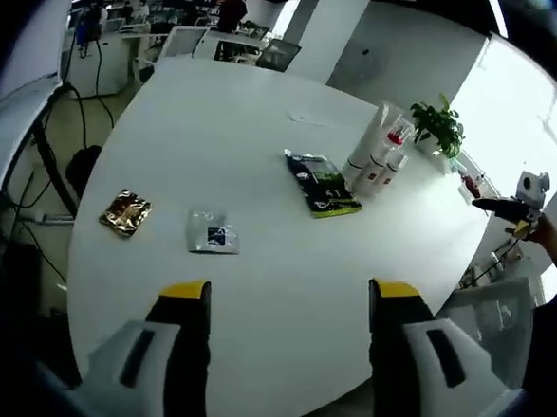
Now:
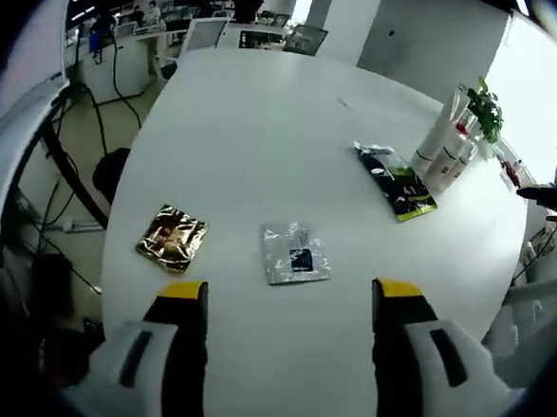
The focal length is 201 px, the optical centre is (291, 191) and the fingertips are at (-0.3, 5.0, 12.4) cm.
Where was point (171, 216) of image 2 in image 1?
[128, 197]
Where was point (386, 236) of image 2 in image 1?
[299, 229]
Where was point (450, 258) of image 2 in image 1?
[370, 255]
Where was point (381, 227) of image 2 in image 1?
[296, 222]
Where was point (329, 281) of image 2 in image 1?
[237, 256]
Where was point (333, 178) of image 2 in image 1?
[258, 179]
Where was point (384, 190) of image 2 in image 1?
[305, 191]
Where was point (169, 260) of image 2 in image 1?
[122, 227]
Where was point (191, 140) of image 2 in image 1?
[151, 142]
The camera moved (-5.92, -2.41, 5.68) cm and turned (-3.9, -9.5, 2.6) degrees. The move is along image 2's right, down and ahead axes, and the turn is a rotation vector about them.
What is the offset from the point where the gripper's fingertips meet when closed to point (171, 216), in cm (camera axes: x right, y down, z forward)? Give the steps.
Same point in image 1: (128, 197)
Lens distortion: significant, but it mostly cancels in the depth
Corrected for the turn = (128, 197) rotated by (3.9, 9.5, -2.6) degrees = (177, 189)
Parallax in y = 189 - 216 = -27 px
Pixels from centre = 189 - 191 = -2 px
Depth = (focal length × move down - pixels from centre × move ahead) / parallax = (201 × (-2.41) - (-2) × 5.68) / (-27) = (-484.41 - (-11.36)) / (-27) = -473.05 / (-27) = 17.5 cm
Right of the camera ≈ -12.1 cm
Down from the camera ≈ 2.5 cm
Offset = (right, down, depth) - fingertips = (-12.1, 2.5, 17.5) - (-0.3, 5.0, 12.4) = (-11.8, -2.5, 5.1) cm
If I closed now, would that point be between the fingertips? no
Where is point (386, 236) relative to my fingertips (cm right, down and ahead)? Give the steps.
Same point in image 1: (299, 229)
Lens distortion: too large to triangulate
Depth by eye ≈ 22.7 cm
Right of the camera ≈ 11.9 cm
Down from the camera ≈ 5.7 cm
Offset = (right, down, depth) - fingertips = (11.9, 5.7, 22.7) - (-0.3, 5.0, 12.4) = (12.2, 0.7, 10.3) cm
If I closed now, would that point be between the fingertips? no
